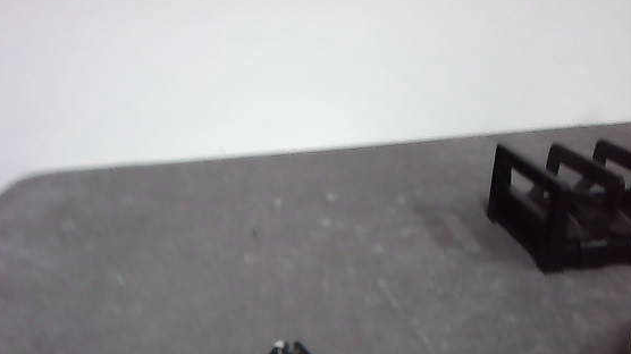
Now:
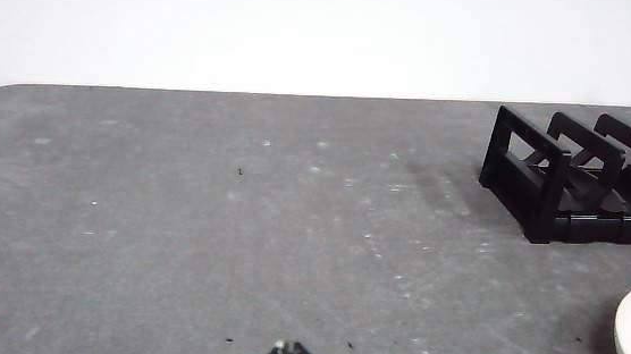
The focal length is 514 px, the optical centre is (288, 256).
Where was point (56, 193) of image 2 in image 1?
[84, 274]
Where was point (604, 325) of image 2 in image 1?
[624, 350]
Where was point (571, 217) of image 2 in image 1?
[580, 244]
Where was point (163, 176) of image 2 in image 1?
[183, 246]
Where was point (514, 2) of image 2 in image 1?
[501, 41]
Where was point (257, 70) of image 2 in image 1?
[262, 134]
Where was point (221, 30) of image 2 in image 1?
[226, 101]
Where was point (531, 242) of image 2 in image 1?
[544, 273]
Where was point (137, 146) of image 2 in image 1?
[156, 220]
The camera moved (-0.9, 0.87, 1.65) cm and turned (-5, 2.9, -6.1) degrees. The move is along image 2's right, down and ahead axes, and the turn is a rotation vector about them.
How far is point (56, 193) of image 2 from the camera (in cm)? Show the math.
Same point in image 1: (84, 274)
Lens distortion: small
With the camera's turn undone = (84, 274) rotated by (5, -2.9, 6.1) degrees = (54, 205)
Parallax in y = 205 - 193 = 12 px
Pixels from centre = 205 - 256 = -51 px
Depth = (focal length × move down - pixels from centre × move ahead) / parallax = (514 × 0.87 - (-51) × 1.65) / 12 = (447.18 - (-84.15)) / 12 = 531.33 / 12 = 44.3 cm
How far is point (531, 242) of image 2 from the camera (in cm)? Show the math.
Same point in image 1: (544, 273)
Lens distortion: small
With the camera's turn undone = (544, 273) rotated by (5, -2.9, 6.1) degrees = (511, 253)
Parallax in x = 511 - 531 = -20 px
Pixels from centre = 511 - 288 = 223 px
Depth = (focal length × move right - pixels from centre × move ahead) / parallax = (514 × (-0.9) - 223 × 1.65) / (-20) = (-462.6 - 367.95) / (-20) = -830.55 / (-20) = 41.5 cm
